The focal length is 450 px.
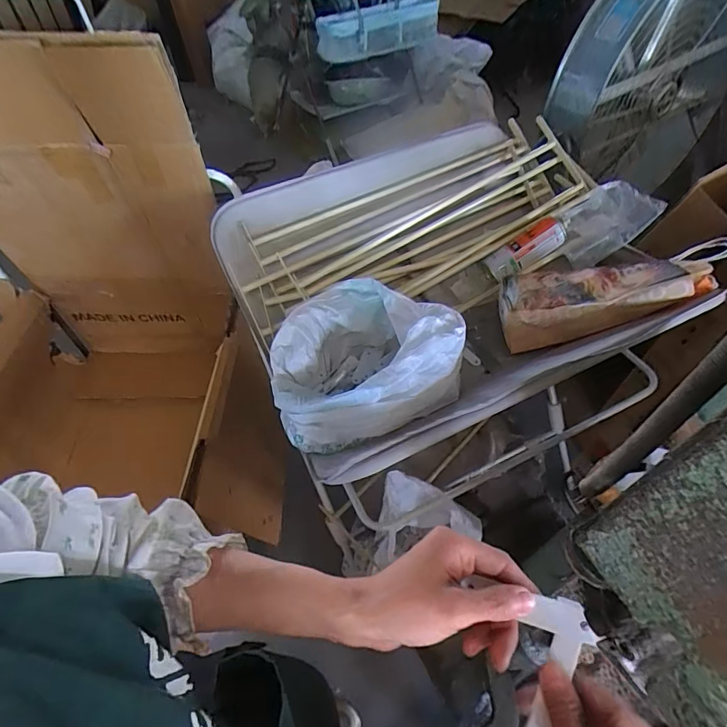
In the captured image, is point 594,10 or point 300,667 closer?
point 300,667

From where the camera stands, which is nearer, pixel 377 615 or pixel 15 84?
pixel 377 615

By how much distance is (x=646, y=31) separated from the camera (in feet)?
4.396

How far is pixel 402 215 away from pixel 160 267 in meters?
0.716

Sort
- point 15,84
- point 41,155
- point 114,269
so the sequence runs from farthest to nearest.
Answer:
point 114,269
point 41,155
point 15,84

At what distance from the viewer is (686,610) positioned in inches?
5.45

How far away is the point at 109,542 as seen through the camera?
0.324 m

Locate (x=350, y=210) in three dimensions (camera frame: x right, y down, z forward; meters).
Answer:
(-0.029, -0.338, 0.997)

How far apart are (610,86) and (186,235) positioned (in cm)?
132.9

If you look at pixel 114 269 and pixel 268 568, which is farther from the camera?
pixel 114 269

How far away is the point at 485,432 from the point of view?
4.404ft

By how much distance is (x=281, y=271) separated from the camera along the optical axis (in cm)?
92.7

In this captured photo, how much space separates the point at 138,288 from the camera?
4.505 feet

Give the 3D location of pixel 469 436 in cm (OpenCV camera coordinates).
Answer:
(31.4, 21.5, 133.8)

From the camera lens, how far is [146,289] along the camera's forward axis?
1.371 metres

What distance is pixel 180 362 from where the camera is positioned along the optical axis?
1.593 metres

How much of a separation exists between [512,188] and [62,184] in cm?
102.0

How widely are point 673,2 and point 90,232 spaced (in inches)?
71.61

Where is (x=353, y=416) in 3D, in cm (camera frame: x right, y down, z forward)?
(-1.5, 7.7, 65.6)

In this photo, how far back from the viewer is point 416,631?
284 millimetres

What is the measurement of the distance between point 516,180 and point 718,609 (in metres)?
1.040

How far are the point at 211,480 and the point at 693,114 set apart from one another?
2.170m

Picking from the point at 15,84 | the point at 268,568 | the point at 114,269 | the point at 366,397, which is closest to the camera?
the point at 268,568
